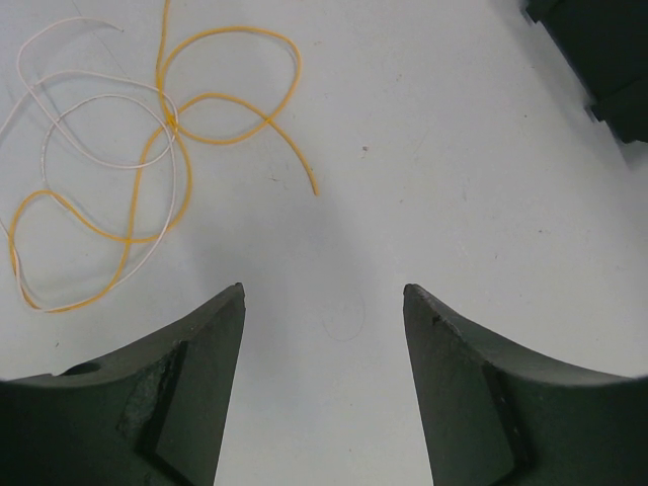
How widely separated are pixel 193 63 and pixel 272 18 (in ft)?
0.22

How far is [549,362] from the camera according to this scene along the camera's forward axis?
7.8 cm

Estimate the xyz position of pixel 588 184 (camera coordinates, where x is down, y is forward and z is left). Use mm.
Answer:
(-47, 298, -199)

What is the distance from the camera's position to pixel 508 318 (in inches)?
11.37

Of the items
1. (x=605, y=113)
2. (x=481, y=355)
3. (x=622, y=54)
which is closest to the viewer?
(x=481, y=355)

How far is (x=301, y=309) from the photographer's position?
0.28m

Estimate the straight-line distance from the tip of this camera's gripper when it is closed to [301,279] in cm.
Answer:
13.4

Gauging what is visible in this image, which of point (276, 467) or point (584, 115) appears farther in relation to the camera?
point (584, 115)

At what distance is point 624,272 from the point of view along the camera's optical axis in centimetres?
29.6

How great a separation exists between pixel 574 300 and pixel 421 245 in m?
0.12

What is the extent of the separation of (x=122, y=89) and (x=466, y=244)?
0.901ft

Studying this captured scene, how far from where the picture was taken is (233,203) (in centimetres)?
28.3

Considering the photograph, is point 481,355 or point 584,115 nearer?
point 481,355

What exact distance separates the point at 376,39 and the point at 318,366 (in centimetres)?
24.4

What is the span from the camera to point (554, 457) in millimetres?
58

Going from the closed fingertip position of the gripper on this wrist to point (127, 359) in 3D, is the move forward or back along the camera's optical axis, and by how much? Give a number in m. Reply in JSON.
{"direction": "back", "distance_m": 0.069}

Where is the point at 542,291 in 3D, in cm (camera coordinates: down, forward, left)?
(3.3, 29.1, -15.9)

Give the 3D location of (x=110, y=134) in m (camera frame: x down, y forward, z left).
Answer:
(-0.080, 0.281, 0.155)

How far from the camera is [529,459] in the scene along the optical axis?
0.06 meters

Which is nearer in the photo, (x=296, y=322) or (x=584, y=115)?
(x=296, y=322)

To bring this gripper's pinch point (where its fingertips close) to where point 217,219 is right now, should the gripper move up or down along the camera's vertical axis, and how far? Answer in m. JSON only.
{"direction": "up", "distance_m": 0.037}

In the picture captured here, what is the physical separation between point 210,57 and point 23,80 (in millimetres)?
133

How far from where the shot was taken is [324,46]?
0.962ft

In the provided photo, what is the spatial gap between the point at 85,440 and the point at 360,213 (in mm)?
244

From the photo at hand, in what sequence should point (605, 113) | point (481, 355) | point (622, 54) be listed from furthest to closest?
point (605, 113), point (622, 54), point (481, 355)

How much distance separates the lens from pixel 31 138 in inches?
10.94

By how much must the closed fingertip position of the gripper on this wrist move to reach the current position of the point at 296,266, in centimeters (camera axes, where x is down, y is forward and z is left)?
(-0.3, 13.3, 2.0)
